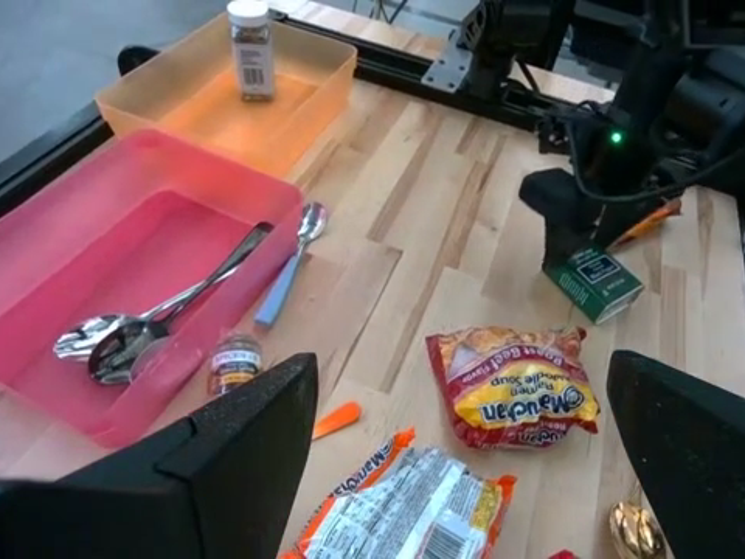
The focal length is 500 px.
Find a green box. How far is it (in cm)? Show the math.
Location: (598, 284)
Endpoints: (572, 301), (614, 259)
Size in the image = √((614 - 572)² + (301 - 259)²) = 59 px
Real size ≈ 6.0 cm
Distance from the camera = focal length × real size / size in the image = 500 × 6.0 / 59 = 50.8 cm
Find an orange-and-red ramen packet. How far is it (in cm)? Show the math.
Location: (509, 371)
Endpoints: (441, 389), (588, 385)
Size in the image = √((588 - 441)² + (389 - 385)²) = 147 px
Real size ≈ 11.4 cm
Distance from the camera = focal length × real size / size in the image = 500 × 11.4 / 147 = 38.8 cm
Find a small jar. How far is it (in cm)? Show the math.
Location: (247, 48)
Endpoints: (233, 52), (273, 47)
Size in the image = √((273 - 233)² + (52 - 47)²) = 40 px
Real size ≈ 4.7 cm
Distance from the camera = focal length × real size / size in the image = 500 × 4.7 / 40 = 58.8 cm
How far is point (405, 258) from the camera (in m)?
0.509
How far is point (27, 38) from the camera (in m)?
2.236
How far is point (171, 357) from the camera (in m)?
0.354
